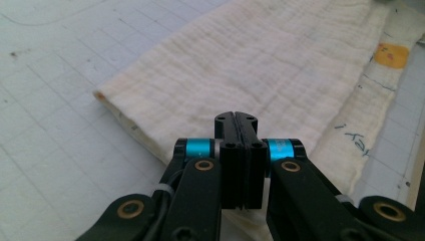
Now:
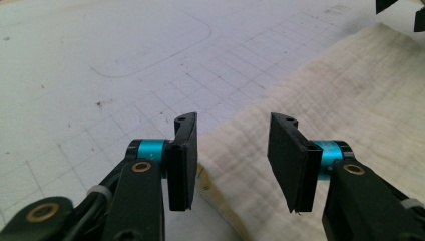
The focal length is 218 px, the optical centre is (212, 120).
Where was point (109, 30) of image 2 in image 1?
out of view
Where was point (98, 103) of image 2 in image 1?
[12, 53]
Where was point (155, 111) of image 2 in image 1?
[82, 59]
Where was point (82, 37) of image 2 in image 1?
out of view
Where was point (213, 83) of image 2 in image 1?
[148, 28]
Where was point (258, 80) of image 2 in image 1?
[197, 23]
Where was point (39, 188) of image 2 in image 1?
out of view
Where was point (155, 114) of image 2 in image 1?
[81, 62]
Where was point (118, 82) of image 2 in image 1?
[38, 31]
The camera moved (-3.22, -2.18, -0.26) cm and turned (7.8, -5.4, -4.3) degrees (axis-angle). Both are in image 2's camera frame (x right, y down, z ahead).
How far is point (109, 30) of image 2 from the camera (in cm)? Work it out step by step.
In image 1: out of view, so can't triangulate
Depth ≈ 25.1 cm
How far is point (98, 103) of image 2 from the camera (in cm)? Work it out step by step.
In image 1: (12, 53)
Lens distortion: small
Corrected for the turn = (12, 53) rotated by (-7.8, 5.4, 4.3) degrees = (56, 76)
Disparity in x = 56 - 98 = -42 px
Pixels from centre = 56 - 212 = -156 px
Depth = (focal length · move right - pixels from centre · move ahead) / disparity = (218 · (-3.22) - (-156) · (-0.26)) / (-42) = (-701.96 - 40.56) / (-42) = -742.52 / (-42) = 17.7 cm
